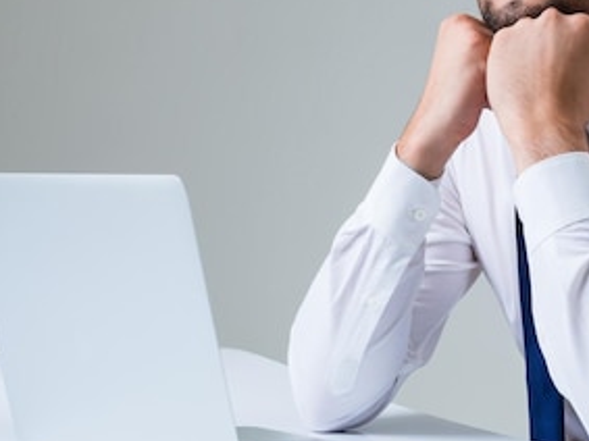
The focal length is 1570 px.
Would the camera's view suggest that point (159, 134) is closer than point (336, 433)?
No

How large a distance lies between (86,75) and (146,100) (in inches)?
6.8

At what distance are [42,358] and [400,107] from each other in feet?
9.56

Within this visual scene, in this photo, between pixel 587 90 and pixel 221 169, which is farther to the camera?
pixel 221 169

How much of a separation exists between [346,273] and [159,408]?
611 mm

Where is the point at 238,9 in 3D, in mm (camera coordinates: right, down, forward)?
(-151, -565, 4201)

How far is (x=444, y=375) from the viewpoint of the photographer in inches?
167

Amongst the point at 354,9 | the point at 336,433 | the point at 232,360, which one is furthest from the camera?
the point at 354,9

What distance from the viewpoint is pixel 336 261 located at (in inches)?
70.8

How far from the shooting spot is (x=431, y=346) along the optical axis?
1.90 meters

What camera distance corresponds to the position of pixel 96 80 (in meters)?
4.21

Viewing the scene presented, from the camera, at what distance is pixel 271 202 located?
13.9 ft

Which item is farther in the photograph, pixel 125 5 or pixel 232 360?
pixel 125 5

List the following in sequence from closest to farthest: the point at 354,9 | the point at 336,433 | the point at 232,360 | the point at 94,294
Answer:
the point at 94,294 → the point at 336,433 → the point at 232,360 → the point at 354,9

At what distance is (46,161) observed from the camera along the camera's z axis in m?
4.20

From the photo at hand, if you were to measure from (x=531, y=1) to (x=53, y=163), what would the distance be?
99.5 inches

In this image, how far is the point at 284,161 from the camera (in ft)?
13.9

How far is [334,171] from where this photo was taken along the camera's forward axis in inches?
166

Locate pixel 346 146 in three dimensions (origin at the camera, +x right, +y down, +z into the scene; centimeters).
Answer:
(14, -20, 421)

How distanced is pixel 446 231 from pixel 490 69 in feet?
1.01

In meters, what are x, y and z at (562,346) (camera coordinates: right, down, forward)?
(0.25, 0.12, 1.49)

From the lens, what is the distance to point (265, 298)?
428cm

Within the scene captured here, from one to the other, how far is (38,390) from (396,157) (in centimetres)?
59
